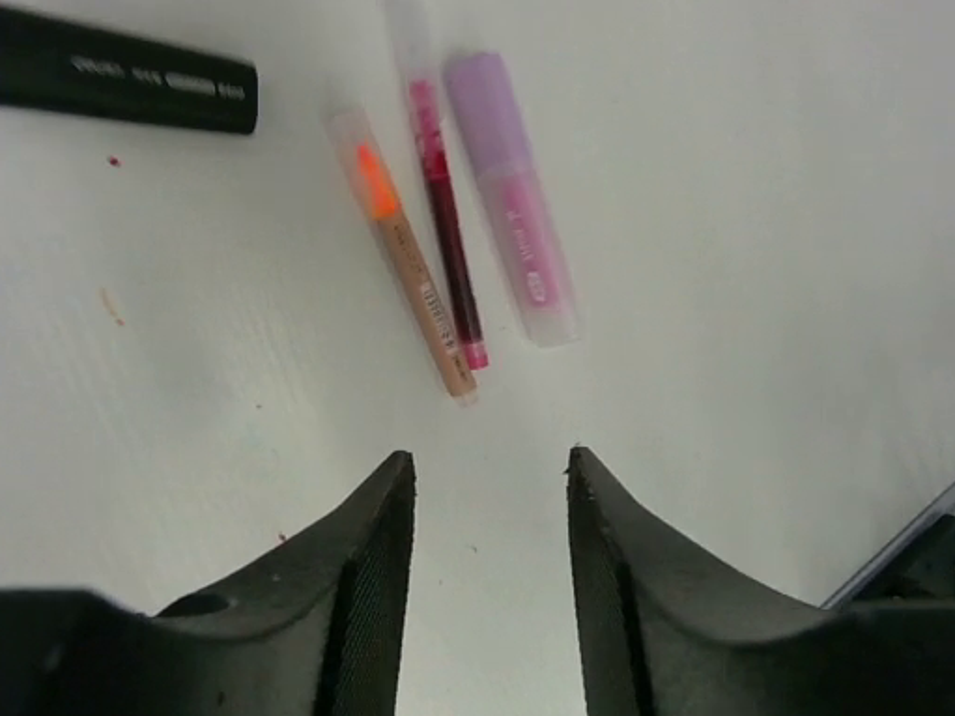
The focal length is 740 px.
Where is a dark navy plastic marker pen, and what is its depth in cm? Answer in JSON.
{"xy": [120, 85], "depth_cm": 21.6}
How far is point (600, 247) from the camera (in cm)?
33.4
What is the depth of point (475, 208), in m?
0.298
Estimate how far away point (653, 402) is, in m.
0.359
